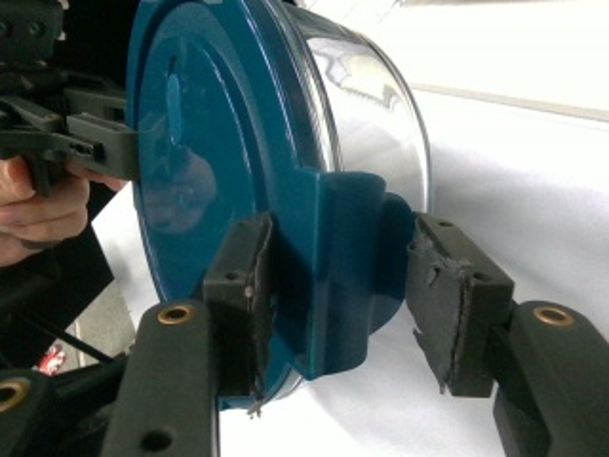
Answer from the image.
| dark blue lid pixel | (181, 143) |
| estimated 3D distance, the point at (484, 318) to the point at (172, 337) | 5 cm |
